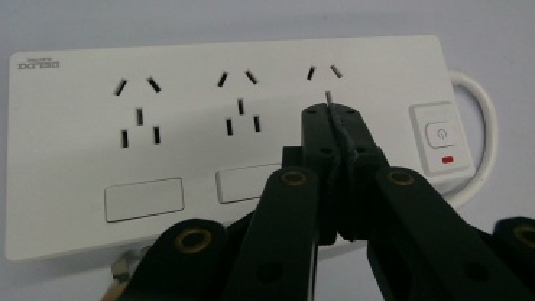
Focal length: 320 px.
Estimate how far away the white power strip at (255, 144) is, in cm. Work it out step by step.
Physical size ≈ 20.9 cm
Opposite edges: (7, 156), (464, 135)
Apparent size = √((464 − 7)² + (156 − 135)²) = 457 px
Distance from the camera = focal length × physical size ÷ apparent size = 320 × 20.9 ÷ 457 = 14.6 cm
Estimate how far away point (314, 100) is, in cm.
15.8
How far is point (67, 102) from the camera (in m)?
0.131
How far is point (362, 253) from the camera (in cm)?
17.0
